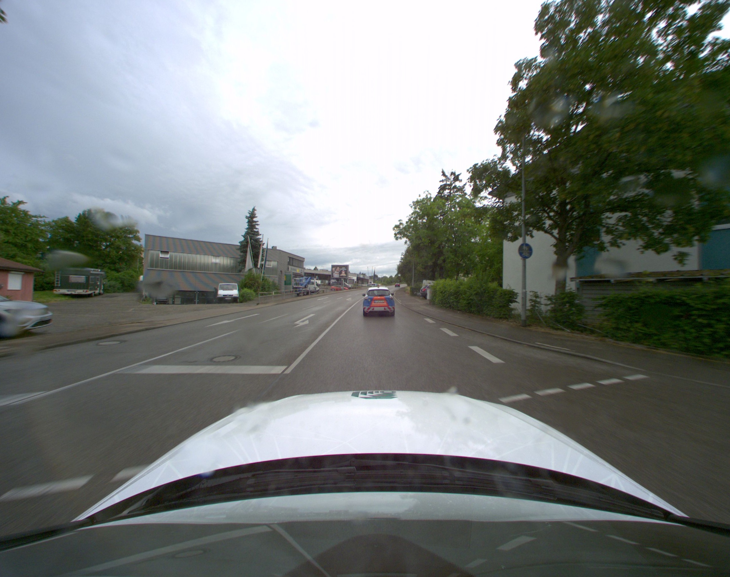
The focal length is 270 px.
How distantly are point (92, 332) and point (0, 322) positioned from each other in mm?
2326

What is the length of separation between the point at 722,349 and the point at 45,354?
15.4 m

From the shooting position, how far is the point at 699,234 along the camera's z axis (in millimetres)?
8599

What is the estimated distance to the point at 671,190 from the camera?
281 inches

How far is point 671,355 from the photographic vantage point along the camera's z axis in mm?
6095

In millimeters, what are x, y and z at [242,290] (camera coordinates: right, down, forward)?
(-14291, 448, 30484)

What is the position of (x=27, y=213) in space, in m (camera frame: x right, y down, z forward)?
(-48.54, -10.31, 38.68)

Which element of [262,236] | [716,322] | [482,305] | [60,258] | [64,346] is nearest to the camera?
[716,322]

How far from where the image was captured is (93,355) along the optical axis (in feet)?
20.7

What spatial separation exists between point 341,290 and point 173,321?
3777cm

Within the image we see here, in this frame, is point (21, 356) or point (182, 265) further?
point (182, 265)

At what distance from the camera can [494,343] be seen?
7415mm

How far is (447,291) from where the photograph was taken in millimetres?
17941

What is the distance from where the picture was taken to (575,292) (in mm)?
8895

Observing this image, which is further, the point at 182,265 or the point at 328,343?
the point at 182,265

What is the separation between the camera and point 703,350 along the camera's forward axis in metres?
6.23

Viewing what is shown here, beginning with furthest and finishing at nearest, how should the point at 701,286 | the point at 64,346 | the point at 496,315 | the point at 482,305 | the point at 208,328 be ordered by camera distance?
the point at 482,305 > the point at 496,315 > the point at 208,328 > the point at 64,346 > the point at 701,286

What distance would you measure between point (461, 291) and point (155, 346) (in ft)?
45.9

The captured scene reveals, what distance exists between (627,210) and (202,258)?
43.6 meters

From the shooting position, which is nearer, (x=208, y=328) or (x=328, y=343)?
(x=328, y=343)

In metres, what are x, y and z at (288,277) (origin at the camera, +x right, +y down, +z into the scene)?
(-13.62, -1.53, 45.38)

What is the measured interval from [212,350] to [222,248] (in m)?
37.9

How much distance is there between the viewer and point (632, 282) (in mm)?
9024
